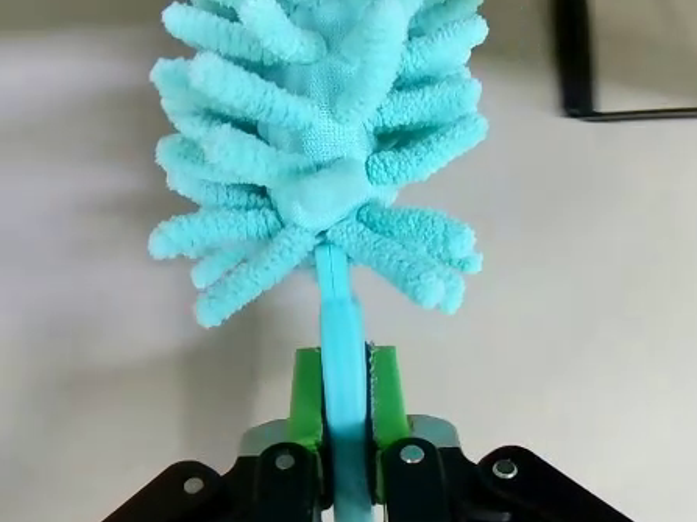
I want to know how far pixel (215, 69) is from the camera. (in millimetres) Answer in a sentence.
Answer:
Its depth is about 101 mm.
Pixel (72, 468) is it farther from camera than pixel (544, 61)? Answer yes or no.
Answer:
No.
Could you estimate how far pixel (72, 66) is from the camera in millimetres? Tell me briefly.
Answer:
Close to 147 mm.
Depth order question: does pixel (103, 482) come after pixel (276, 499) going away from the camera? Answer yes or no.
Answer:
Yes.
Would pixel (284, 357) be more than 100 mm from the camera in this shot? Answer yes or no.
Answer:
Yes.
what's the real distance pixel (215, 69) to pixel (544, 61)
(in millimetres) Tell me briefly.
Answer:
178 mm or so.
